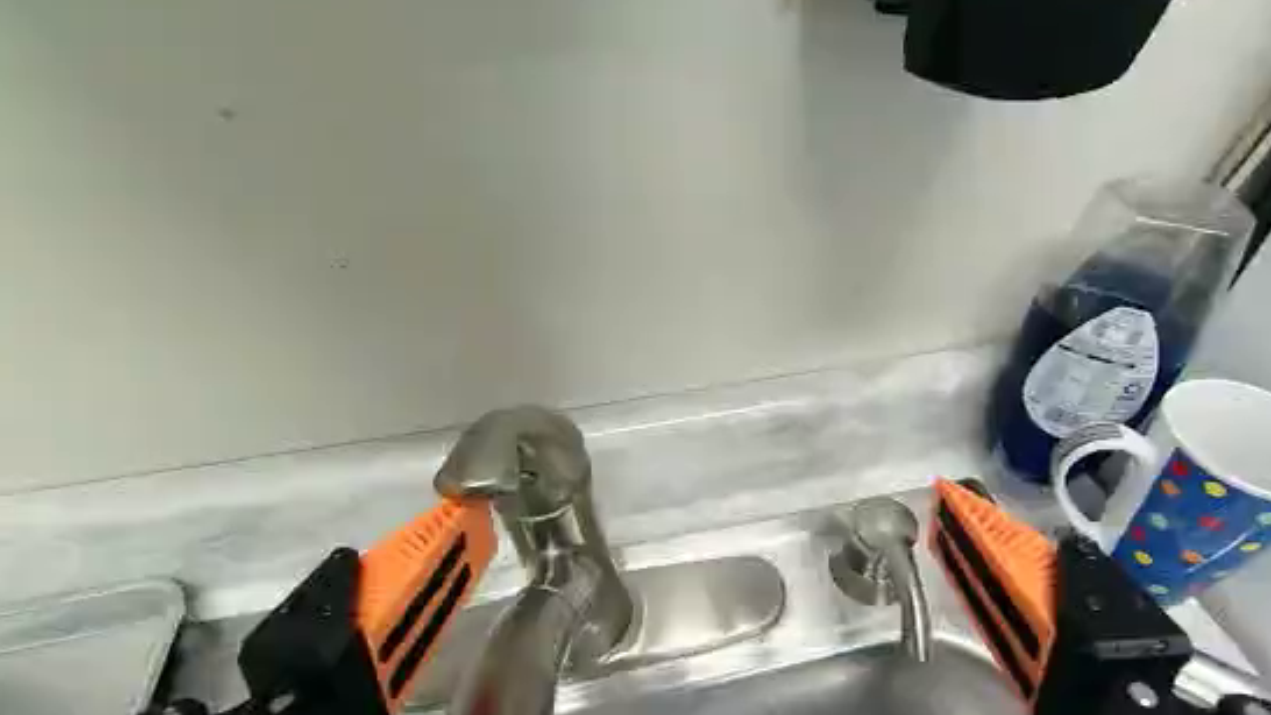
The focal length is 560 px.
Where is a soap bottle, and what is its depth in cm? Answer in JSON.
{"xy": [1111, 327], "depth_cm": 31.9}
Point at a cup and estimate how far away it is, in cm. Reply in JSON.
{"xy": [1234, 462], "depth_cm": 29.1}
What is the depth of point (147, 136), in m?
0.220
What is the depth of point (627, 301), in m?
0.331
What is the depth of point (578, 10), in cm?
22.8
